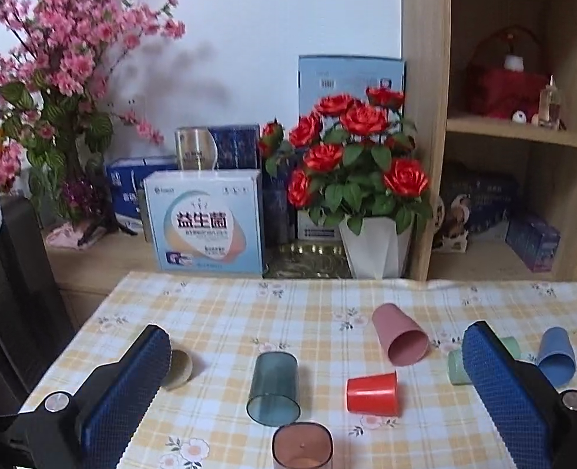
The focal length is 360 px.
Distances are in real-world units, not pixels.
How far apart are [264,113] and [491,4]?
72.5 cm

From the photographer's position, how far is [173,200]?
2.623 feet

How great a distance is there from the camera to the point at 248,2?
0.844m

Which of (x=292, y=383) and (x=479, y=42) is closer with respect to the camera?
(x=292, y=383)

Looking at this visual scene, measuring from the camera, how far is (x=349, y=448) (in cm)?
39.7

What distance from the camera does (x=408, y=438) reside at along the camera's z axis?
1.316ft

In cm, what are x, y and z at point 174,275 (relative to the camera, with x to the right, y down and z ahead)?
(-26.4, 9.5, 80.4)

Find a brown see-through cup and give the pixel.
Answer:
(304, 461)

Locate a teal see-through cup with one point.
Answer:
(274, 387)

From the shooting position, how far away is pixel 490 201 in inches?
35.60

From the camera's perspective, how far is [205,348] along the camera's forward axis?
1.909 ft

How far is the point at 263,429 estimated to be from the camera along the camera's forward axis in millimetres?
431

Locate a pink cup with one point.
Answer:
(398, 334)

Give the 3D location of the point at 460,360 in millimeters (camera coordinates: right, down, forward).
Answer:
(245, 185, 458)

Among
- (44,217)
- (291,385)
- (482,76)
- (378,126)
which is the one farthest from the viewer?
(44,217)

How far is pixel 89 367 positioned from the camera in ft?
1.696

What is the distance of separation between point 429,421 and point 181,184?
671 millimetres

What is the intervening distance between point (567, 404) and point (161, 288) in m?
0.774

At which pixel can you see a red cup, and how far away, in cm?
(373, 393), 42.4 cm

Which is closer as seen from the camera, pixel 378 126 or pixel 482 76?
pixel 378 126

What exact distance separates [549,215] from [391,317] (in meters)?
0.615
